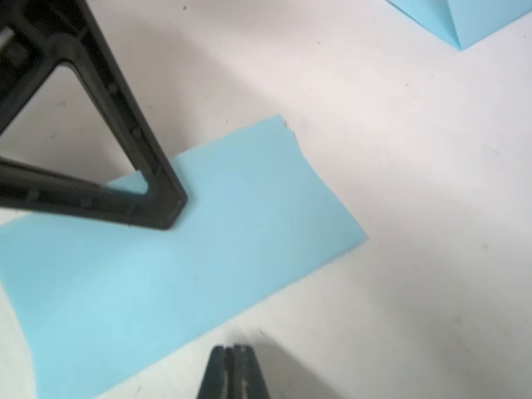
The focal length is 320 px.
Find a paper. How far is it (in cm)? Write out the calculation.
Pixel: (114, 293)
Edge pixels: (20, 324), (309, 166)
Size in the image = sqrt((309 - 20)^2 + (324 - 166)^2) = 329 px
Physical size ≈ 12.2 cm
Distance = focal length * physical size / size in the image = 320 * 12.2 / 329 = 11.9 cm
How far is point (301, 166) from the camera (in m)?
0.138
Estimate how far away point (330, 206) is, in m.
0.127
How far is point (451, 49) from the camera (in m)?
0.174
